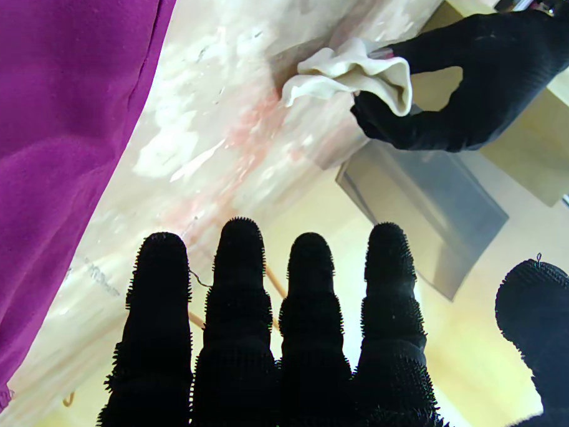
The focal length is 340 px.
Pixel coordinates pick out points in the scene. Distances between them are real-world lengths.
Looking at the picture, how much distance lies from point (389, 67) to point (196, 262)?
1.063 feet

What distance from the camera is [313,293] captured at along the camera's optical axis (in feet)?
0.38

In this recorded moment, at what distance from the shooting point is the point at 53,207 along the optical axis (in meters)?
0.15

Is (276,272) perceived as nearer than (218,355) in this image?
No

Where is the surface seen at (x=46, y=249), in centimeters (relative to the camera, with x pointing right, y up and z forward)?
(-11.2, -1.7, 17.1)

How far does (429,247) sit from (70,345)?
0.69 m

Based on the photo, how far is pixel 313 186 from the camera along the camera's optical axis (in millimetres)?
660

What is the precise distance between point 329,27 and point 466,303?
2.352ft

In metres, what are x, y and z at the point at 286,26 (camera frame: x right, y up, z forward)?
(0.002, 0.102, 0.188)

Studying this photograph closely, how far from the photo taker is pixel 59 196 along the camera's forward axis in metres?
0.14

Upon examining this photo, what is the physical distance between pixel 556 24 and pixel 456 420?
2.197ft

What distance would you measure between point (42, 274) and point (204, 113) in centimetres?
11.7

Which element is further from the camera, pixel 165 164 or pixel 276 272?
pixel 276 272

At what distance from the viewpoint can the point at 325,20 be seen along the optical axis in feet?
0.70

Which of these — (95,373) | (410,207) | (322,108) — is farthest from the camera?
(410,207)

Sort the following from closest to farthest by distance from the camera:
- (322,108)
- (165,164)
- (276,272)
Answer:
(165,164)
(322,108)
(276,272)

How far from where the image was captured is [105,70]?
0.12 m

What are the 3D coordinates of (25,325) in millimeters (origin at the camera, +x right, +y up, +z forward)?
(-144, -63, 202)

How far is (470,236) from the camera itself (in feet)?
2.67

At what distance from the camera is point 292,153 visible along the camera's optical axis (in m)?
0.38

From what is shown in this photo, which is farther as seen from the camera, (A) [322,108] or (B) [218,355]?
(A) [322,108]

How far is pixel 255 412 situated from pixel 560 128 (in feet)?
1.46

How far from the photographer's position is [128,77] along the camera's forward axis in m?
0.13
